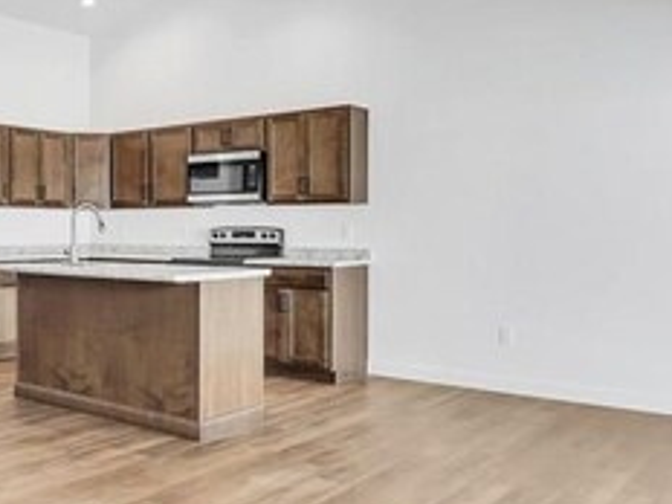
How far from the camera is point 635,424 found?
224 inches

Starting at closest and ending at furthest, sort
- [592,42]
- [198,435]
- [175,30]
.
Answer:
[198,435] < [592,42] < [175,30]

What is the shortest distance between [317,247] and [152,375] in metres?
2.58

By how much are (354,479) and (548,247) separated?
110 inches

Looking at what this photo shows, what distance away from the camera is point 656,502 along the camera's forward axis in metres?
4.13

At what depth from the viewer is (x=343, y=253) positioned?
6880 millimetres

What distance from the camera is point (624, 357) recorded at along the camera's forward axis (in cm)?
610

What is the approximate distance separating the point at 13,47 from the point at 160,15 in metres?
1.43

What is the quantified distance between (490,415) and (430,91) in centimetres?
244

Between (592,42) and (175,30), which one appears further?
(175,30)

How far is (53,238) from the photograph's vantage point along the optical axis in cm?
801

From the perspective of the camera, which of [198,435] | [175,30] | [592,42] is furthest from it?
[175,30]

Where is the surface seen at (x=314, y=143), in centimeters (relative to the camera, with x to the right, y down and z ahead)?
(-22, -87, 689)

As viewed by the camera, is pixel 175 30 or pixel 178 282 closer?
pixel 178 282

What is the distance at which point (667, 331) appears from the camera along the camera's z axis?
19.6ft

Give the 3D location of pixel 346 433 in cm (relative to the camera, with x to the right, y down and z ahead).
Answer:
(1, 102, 496)

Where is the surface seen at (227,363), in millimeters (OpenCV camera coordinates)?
(-638, 632, 4786)

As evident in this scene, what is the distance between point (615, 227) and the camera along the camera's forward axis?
239 inches

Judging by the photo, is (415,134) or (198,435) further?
(415,134)

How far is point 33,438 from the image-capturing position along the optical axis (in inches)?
171

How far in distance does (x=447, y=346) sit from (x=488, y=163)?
136 centimetres

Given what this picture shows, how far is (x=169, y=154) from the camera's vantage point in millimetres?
7625

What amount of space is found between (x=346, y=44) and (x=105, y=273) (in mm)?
3104
